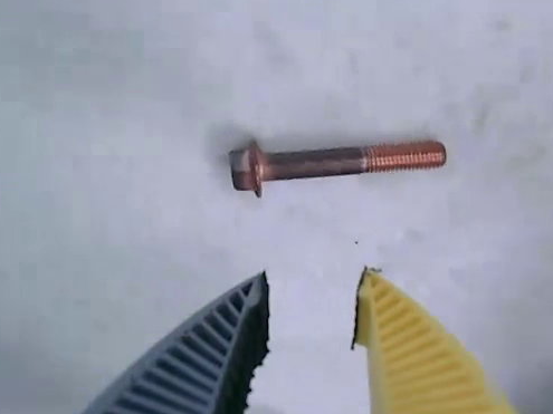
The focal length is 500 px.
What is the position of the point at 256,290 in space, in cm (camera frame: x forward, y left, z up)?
(11.8, 0.5, -2.0)

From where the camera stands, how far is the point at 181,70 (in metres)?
0.170

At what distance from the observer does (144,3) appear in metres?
0.160

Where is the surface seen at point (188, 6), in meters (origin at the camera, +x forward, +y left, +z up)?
(0.160, 0.027, 0.062)

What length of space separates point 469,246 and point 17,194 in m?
0.175

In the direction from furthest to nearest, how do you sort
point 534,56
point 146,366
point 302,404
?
point 302,404, point 534,56, point 146,366

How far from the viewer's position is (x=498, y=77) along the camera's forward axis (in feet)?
0.539

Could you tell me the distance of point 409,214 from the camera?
192 mm

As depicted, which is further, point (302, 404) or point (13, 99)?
point (302, 404)

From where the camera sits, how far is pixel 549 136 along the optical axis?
17.3 cm

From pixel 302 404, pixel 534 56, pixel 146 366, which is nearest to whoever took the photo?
pixel 146 366

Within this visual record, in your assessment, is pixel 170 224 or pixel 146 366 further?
pixel 170 224

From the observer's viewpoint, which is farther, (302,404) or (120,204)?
(302,404)

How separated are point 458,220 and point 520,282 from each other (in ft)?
0.140

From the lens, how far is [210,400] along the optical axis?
0.087 metres

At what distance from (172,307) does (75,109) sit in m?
0.091

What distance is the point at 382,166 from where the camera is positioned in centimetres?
17.3

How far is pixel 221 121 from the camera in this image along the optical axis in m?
0.177

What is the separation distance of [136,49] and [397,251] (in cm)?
12.1

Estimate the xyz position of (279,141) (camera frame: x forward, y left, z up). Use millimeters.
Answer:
(180, -1, 23)

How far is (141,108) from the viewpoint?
0.581ft

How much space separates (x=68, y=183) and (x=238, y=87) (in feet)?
0.246
